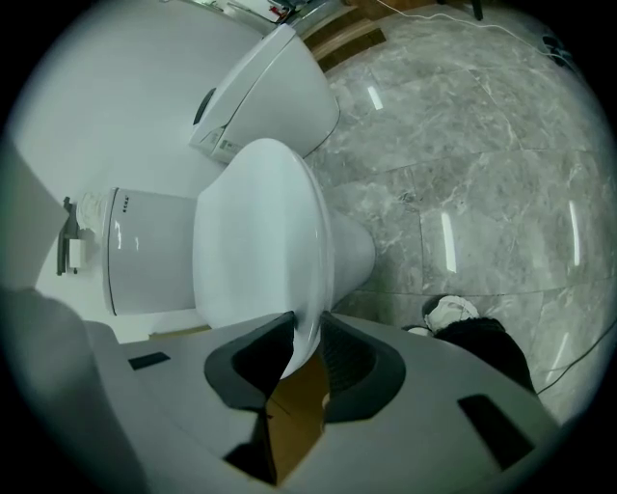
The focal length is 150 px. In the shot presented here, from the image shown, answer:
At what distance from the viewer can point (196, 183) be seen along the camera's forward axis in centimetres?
58.5

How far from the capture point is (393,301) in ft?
1.331

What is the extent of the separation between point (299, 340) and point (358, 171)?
1.851 feet

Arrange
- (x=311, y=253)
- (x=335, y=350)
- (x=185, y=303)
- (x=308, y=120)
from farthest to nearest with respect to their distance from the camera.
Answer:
1. (x=308, y=120)
2. (x=185, y=303)
3. (x=311, y=253)
4. (x=335, y=350)

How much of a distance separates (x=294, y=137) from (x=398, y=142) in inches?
16.35

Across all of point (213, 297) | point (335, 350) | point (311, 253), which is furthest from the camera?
point (213, 297)

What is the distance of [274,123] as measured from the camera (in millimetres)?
448

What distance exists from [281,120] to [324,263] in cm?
59.9

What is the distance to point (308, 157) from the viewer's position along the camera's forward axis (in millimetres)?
681

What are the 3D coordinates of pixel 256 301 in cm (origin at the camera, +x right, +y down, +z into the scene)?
(-5.8, 6.3, 15.1)

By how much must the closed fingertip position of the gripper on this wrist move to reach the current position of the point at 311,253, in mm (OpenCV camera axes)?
(9, -46, 9)

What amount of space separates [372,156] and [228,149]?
0.587 meters

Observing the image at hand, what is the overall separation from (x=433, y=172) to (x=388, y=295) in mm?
408

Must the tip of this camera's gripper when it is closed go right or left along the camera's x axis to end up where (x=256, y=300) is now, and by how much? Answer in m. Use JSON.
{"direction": "left", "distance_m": 0.051}

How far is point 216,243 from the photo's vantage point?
22.6cm

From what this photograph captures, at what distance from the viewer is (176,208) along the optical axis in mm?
333

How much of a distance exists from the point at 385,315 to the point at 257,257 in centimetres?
45.7

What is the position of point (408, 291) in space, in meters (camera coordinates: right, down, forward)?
(0.298, 0.142, 0.381)

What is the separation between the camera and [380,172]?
0.446m

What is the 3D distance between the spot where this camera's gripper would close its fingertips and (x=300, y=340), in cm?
3.2

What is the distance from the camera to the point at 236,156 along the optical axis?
7.72 inches

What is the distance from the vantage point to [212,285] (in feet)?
0.778

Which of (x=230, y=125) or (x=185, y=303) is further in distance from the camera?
(x=230, y=125)

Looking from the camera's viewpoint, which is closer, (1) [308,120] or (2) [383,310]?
(2) [383,310]

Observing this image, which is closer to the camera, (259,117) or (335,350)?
(335,350)

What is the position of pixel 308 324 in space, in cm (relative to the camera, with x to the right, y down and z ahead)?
(0.0, 6.7, 11.3)

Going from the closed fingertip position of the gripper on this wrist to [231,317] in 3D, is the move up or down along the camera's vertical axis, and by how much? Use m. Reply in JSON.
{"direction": "down", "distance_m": 0.056}
